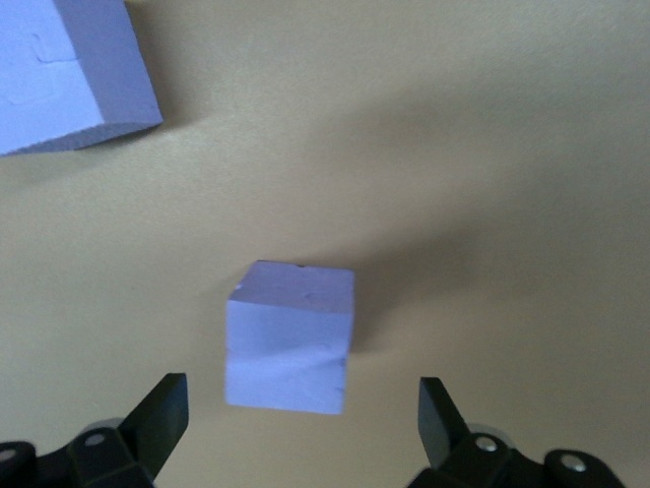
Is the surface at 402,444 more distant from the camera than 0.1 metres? yes
